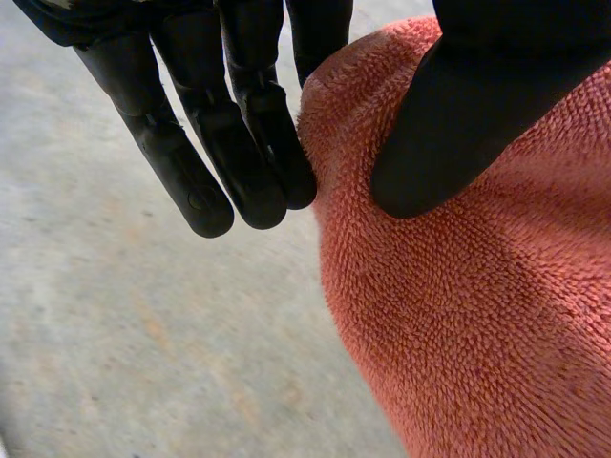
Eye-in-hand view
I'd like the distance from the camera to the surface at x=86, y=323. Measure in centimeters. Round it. 51
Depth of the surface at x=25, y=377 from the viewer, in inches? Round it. 19
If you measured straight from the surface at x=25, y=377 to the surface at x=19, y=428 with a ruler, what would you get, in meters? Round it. 0.06
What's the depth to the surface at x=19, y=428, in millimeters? 468
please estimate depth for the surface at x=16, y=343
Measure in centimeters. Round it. 51
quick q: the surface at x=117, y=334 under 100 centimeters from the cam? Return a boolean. True
